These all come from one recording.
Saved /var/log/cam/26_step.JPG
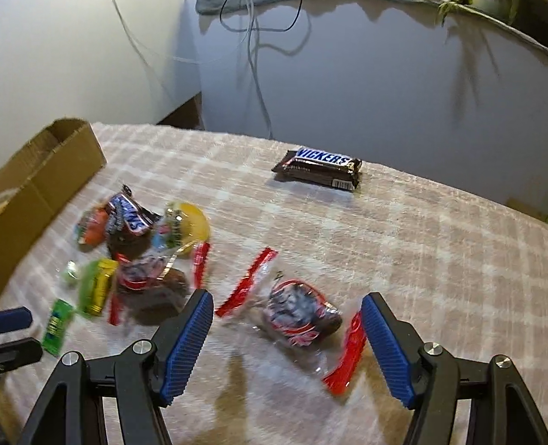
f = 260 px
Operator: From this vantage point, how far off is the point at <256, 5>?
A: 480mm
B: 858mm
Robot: A
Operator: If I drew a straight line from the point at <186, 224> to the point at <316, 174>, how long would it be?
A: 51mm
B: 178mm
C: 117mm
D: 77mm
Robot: C
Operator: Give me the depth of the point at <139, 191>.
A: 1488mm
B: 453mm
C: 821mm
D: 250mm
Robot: D
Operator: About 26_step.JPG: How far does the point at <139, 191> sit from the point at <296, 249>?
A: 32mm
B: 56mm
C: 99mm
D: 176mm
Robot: D
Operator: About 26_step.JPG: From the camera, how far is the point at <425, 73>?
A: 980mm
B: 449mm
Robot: B
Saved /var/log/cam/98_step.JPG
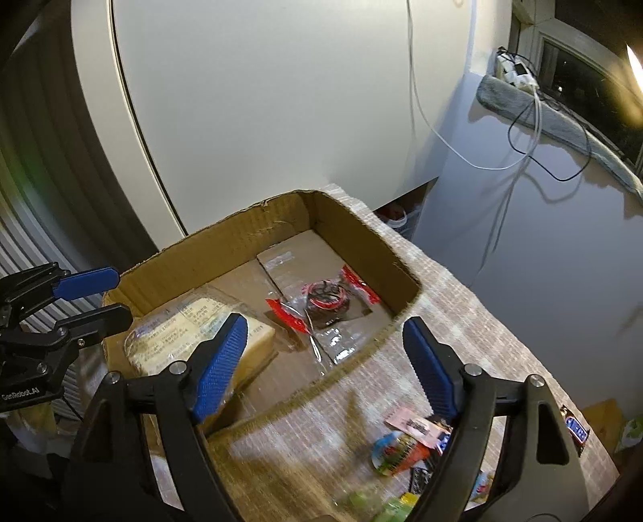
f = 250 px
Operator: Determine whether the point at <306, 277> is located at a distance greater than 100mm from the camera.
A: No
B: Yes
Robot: B
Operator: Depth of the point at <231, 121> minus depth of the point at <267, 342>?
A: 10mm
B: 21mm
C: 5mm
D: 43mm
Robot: D
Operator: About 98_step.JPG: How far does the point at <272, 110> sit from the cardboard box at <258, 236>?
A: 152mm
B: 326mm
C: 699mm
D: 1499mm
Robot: A
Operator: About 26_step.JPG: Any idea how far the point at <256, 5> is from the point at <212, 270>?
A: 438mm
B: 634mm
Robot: B
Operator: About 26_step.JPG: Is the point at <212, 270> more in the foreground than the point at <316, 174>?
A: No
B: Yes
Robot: B
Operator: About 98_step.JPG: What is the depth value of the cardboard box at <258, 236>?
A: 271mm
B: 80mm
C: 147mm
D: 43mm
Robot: A
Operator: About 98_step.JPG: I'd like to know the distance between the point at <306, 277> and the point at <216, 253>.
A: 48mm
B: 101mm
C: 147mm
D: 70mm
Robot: B
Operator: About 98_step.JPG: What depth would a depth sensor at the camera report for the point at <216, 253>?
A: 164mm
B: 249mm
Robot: B
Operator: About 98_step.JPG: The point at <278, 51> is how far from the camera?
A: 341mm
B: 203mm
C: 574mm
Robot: B
